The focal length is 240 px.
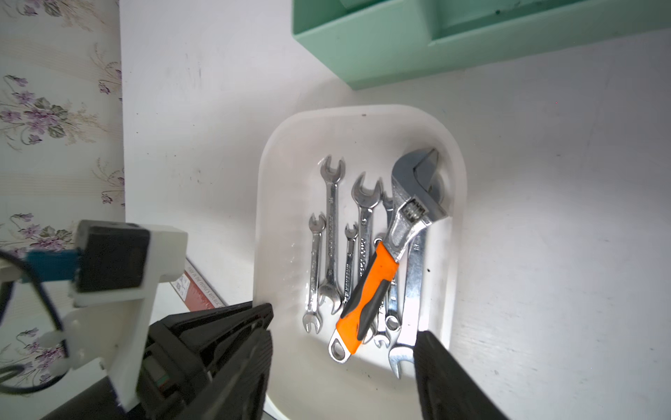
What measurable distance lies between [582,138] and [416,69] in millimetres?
120

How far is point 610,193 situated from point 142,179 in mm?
637

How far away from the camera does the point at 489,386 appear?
18.3 cm

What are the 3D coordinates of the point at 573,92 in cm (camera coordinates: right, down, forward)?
(15.6, -7.1, 15.4)

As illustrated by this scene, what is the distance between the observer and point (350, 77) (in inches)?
8.08

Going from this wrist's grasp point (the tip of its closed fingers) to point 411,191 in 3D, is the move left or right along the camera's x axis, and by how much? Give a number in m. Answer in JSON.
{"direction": "right", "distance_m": 0.061}

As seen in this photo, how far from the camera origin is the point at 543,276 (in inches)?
6.47

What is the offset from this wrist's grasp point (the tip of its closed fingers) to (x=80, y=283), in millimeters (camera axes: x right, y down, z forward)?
(-124, -17, 18)

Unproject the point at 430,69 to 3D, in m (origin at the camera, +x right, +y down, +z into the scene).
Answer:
(0.075, -0.104, 0.188)

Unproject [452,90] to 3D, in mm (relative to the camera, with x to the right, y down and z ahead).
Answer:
(94, -89, 189)

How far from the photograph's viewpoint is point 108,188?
0.542 metres

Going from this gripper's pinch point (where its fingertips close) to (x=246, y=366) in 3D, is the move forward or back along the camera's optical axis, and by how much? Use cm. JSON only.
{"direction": "back", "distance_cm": 2.0}

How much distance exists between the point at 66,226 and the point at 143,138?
0.251 meters

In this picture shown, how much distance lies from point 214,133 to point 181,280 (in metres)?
0.221

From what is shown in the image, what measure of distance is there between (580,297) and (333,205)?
7.70 inches

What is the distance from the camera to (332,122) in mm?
192

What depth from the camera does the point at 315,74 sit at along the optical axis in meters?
0.254

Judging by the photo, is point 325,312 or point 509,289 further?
point 325,312

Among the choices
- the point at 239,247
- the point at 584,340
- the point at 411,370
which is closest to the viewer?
the point at 584,340

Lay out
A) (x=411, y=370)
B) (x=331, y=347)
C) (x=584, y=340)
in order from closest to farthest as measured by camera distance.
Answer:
(x=584, y=340) < (x=411, y=370) < (x=331, y=347)

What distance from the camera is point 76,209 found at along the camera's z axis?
500 millimetres

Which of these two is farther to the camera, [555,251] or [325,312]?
[325,312]

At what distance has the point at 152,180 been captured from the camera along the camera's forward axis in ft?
1.454

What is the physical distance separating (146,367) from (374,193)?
199mm

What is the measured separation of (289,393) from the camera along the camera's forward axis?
21.7 centimetres

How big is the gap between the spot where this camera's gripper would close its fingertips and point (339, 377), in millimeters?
181

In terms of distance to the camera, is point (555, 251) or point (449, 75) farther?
point (449, 75)
